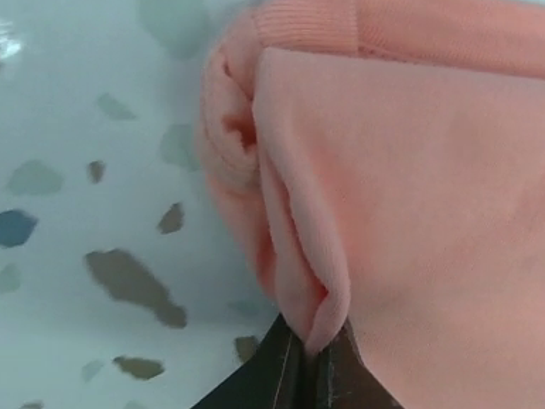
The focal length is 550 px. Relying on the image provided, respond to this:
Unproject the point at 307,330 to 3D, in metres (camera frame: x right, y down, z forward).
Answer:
(0.008, 0.029, 0.126)

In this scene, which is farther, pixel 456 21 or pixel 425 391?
pixel 425 391

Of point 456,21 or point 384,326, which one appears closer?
point 456,21

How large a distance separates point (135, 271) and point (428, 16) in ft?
0.30

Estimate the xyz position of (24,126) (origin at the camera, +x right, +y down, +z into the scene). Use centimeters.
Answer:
(-5.0, -1.6, 12.1)

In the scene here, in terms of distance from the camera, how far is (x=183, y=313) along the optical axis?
0.15 m

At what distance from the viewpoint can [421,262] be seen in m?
0.14

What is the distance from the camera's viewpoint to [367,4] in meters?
0.12

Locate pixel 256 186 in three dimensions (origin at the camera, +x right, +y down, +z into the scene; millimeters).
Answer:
(-3, -4, 127)

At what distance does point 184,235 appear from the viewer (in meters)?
0.14

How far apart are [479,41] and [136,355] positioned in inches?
4.65

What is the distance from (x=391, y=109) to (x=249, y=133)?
1.26 inches

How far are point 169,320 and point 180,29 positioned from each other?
0.242 feet

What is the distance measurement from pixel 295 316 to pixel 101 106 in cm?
6.3

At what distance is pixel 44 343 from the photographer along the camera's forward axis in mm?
146

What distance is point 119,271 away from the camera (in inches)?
5.50

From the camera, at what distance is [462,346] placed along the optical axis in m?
0.15

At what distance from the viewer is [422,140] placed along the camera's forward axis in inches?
4.94

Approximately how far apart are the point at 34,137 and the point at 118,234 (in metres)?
0.03

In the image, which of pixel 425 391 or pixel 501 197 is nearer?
pixel 501 197

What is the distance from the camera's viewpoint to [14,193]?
12.7cm
